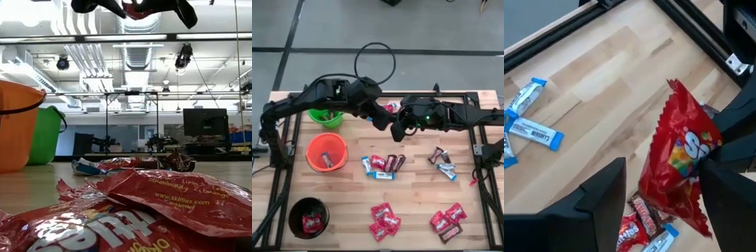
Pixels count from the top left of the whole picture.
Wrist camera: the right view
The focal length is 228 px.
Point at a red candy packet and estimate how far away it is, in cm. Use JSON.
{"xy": [677, 164], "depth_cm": 9.2}
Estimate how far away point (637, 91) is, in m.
0.487
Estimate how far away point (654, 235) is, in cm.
40.2
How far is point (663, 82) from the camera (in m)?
0.514
